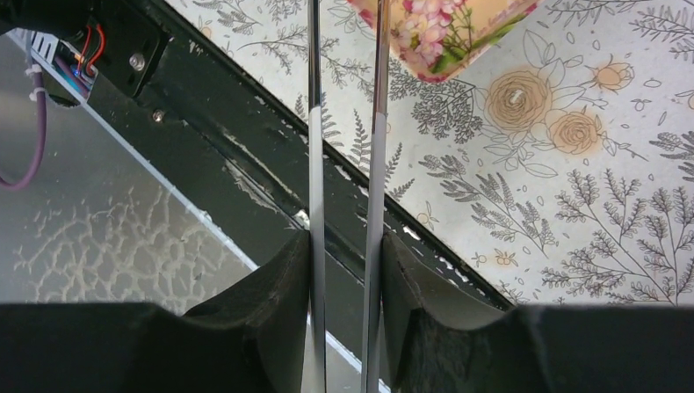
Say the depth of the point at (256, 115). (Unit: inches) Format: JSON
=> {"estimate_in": 12.4}
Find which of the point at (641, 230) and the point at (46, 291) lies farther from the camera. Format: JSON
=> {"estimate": "point at (46, 291)"}
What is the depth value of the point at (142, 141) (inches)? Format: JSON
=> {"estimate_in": 14.0}
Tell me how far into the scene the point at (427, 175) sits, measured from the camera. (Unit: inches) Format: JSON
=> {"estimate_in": 11.0}
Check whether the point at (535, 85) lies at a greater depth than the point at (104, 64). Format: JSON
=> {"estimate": false}
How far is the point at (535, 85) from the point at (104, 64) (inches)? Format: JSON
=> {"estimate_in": 14.4}
